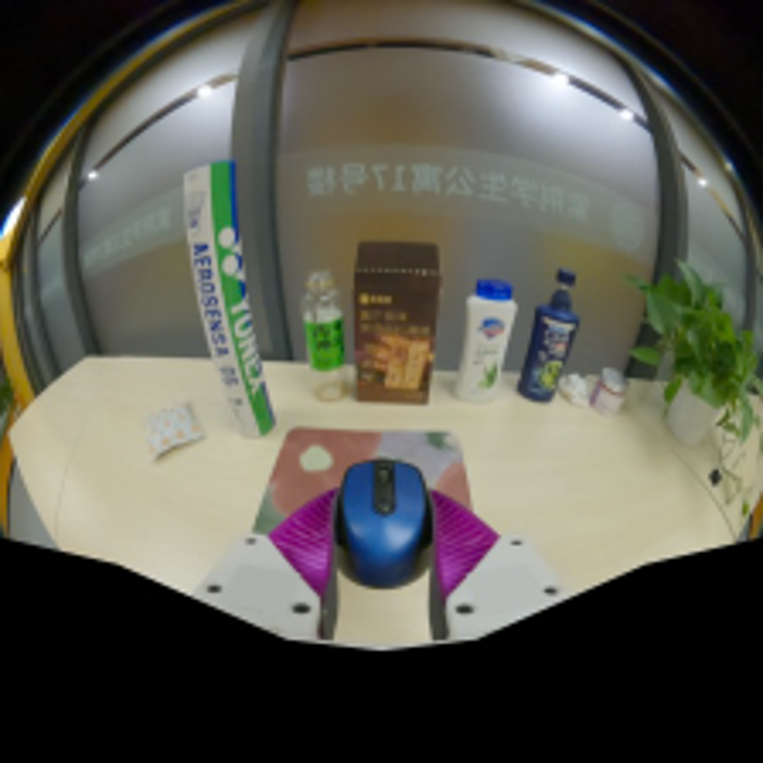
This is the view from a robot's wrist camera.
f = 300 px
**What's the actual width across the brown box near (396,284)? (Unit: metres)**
Looks like 0.110 m.

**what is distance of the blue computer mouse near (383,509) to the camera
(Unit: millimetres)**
Maybe 116 mm.

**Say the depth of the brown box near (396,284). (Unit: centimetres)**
Maybe 38.2 cm.

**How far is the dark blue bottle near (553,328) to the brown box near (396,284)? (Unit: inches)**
It comes to 10.2 in.

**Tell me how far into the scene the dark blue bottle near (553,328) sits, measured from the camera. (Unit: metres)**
Approximately 0.412 m.

